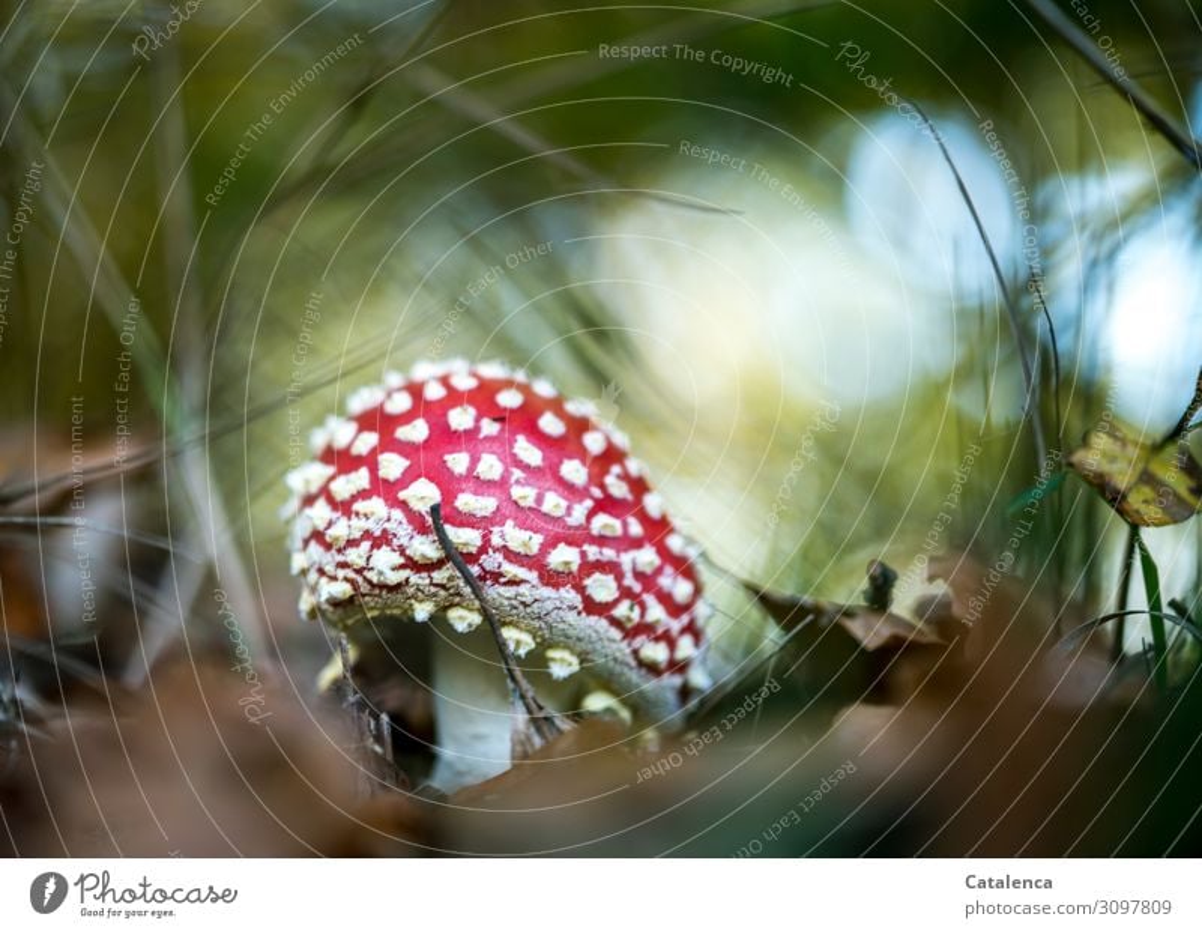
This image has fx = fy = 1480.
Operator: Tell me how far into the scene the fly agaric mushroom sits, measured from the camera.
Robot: 23.9 cm.
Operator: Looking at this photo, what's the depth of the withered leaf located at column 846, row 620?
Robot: 25.6 cm.
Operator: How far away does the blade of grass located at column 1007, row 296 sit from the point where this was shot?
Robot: 26.3 cm.
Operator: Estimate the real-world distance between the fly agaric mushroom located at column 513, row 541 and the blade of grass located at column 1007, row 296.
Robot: 9.9 cm.
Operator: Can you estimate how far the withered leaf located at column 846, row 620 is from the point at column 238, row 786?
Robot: 10.9 cm.
